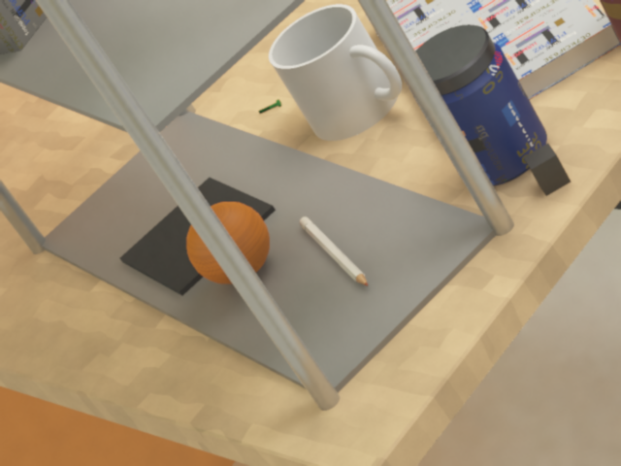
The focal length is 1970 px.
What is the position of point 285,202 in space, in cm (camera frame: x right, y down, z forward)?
(-2.1, -2.6, 164.4)

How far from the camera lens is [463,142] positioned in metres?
1.425

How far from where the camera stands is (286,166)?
66.40 inches

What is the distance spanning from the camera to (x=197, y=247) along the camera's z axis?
5.106 ft

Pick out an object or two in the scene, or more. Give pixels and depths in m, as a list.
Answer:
- block (547, 169): 1.469 m
- jar (484, 99): 1.471 m

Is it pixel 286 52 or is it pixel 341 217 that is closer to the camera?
pixel 341 217

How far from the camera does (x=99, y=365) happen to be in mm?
1607

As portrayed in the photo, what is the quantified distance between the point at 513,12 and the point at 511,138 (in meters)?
0.204

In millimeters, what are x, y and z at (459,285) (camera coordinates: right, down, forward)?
(110, 39, 1450)

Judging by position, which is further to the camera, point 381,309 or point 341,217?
point 341,217

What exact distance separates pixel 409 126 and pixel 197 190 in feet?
1.239

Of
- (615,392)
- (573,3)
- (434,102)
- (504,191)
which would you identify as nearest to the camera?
(434,102)

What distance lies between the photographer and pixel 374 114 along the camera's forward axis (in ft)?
5.493

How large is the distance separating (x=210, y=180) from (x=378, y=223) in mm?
225

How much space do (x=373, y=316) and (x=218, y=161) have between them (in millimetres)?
337

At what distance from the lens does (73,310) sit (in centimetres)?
169.3

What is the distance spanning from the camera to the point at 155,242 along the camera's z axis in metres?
1.688

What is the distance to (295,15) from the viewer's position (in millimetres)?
1902
